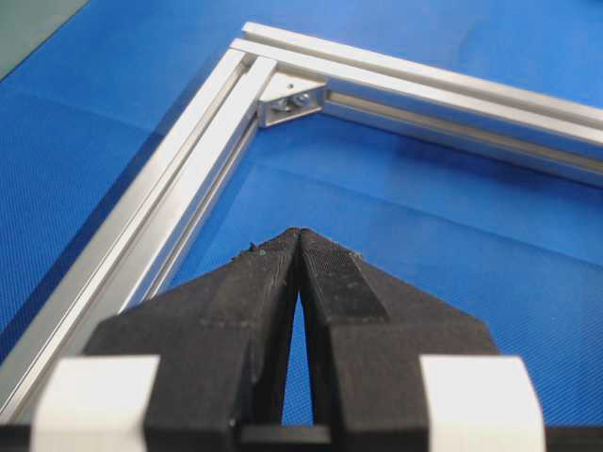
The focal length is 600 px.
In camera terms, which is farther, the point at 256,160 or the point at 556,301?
the point at 256,160

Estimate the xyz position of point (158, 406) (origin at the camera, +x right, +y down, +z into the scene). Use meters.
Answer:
(-0.014, 0.019, 0.062)

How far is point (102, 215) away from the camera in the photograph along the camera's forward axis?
290mm

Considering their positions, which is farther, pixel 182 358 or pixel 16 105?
pixel 16 105

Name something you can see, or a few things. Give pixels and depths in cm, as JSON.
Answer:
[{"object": "corner bracket", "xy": [291, 97], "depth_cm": 33.0}]

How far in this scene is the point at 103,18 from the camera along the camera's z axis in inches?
15.70

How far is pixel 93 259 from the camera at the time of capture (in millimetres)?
238

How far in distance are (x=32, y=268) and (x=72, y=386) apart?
0.223 metres

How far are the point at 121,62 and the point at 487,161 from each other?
226 mm

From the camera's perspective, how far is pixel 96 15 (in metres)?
0.401

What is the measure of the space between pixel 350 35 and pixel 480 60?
8.8 centimetres

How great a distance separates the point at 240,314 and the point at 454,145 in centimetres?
27.5

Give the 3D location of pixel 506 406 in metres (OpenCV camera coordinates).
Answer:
(0.022, 0.019, 0.062)

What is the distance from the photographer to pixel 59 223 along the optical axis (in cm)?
28.5

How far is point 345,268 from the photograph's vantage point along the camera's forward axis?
0.108 m

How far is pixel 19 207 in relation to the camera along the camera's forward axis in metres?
0.290

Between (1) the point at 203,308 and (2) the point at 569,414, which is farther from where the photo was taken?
(2) the point at 569,414

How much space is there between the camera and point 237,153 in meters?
0.314
